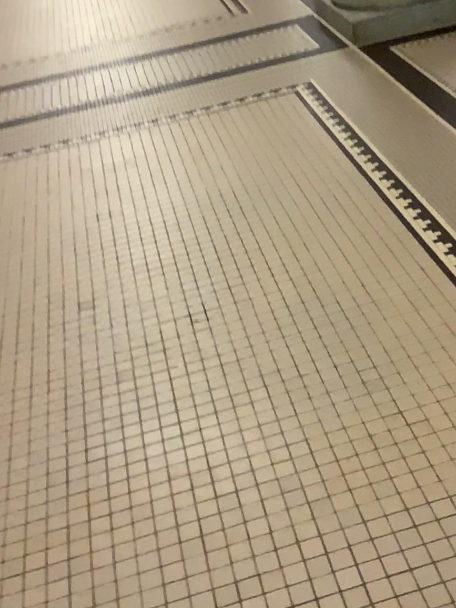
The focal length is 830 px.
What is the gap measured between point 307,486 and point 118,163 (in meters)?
2.05

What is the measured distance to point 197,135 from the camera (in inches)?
139

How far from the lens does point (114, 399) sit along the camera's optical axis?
2130 mm

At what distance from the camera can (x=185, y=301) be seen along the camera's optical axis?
8.06ft

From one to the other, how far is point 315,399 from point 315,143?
1.53 m

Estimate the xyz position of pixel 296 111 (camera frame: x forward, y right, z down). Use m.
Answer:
(3.56, 0.29, -0.83)

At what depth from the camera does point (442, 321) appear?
2.12 m

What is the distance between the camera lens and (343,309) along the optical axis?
2.26 metres

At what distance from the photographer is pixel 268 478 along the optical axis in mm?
1795

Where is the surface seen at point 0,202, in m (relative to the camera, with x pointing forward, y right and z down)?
(3.34, -0.90, -0.40)

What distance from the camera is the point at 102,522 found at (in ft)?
5.87

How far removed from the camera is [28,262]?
9.42 ft

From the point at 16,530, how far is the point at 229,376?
0.62 meters

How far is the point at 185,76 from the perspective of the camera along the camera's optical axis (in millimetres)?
4262

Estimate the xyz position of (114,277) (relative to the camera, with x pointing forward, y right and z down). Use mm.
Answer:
(2662, -357, -84)
